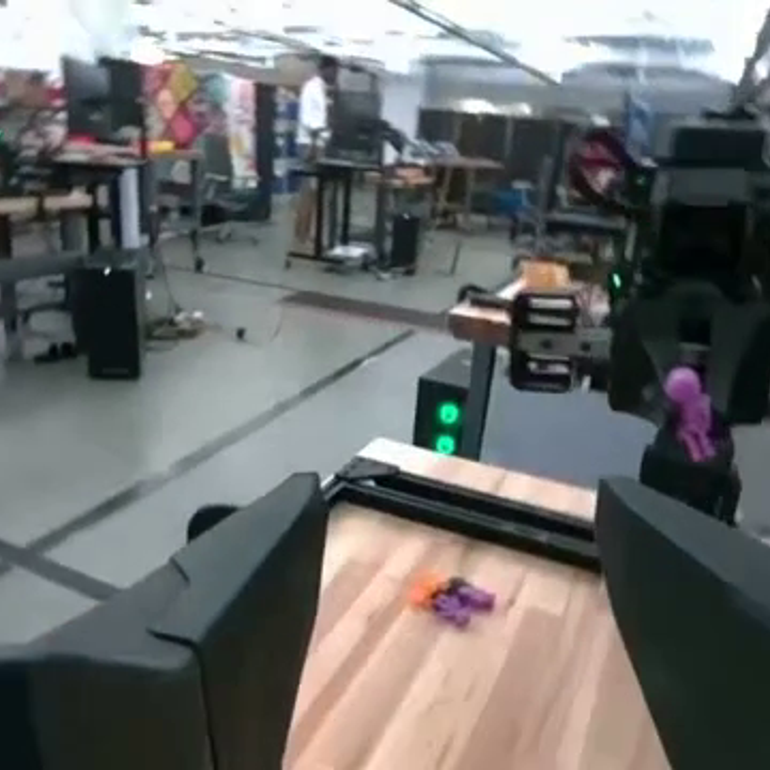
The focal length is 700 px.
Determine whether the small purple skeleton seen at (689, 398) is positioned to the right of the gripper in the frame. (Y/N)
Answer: Y
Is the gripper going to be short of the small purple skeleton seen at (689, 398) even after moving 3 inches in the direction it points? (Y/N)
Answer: Y
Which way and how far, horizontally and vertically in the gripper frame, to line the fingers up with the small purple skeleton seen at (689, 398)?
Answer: right: 4.2 inches / down: 1.8 inches
